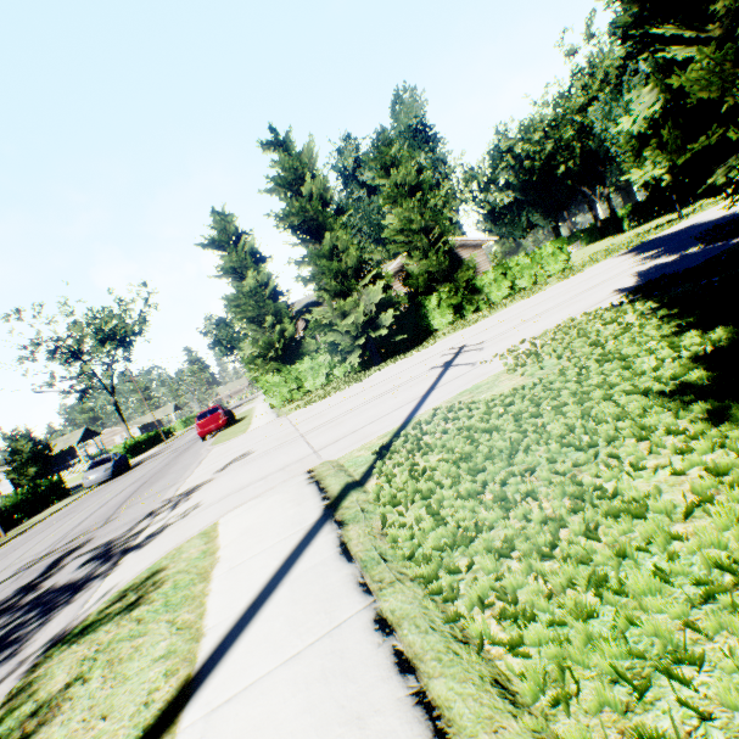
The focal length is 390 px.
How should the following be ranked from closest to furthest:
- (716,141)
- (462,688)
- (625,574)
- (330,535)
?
1. (462,688)
2. (625,574)
3. (330,535)
4. (716,141)

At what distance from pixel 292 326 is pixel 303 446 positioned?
54.8ft

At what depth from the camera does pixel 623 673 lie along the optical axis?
1.44 metres

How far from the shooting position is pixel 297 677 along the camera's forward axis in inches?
78.5

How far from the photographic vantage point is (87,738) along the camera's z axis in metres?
2.25

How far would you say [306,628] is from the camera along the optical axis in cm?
234

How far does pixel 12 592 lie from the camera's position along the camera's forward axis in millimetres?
7040

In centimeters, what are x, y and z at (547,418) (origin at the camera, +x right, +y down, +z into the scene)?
(177, 48, 385)

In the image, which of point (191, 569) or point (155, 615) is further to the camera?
point (191, 569)

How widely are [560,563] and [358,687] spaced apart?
1.18 metres

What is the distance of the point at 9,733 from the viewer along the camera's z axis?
2.65 m

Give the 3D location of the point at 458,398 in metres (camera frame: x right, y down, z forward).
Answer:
(1.46, 0.48, 6.40)

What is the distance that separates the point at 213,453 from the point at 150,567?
32.6 feet

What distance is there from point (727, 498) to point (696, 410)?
3.73 ft

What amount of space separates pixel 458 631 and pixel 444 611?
0.67ft

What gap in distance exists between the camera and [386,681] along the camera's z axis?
1741mm

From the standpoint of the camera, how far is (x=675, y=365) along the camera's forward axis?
380 centimetres

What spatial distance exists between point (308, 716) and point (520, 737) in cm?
95

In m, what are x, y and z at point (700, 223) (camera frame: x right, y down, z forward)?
(14.37, -6.34, 16.88)

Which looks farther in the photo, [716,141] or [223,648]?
[716,141]

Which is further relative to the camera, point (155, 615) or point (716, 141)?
point (716, 141)

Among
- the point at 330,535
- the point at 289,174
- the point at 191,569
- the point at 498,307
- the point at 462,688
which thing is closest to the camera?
the point at 462,688

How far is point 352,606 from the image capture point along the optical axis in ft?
7.69
